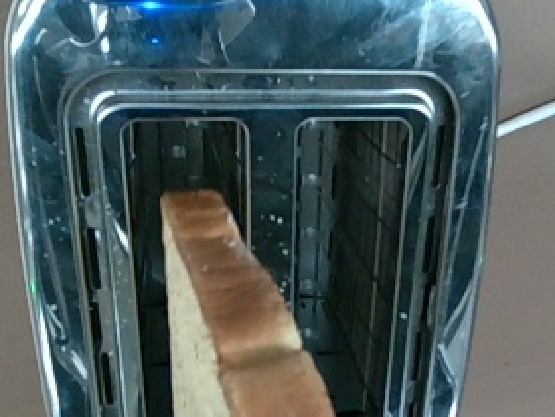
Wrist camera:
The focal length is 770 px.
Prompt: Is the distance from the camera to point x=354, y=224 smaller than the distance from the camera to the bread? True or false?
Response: False.

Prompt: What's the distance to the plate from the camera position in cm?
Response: Plate not found.

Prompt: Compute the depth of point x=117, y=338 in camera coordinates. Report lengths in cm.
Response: Around 26 cm.

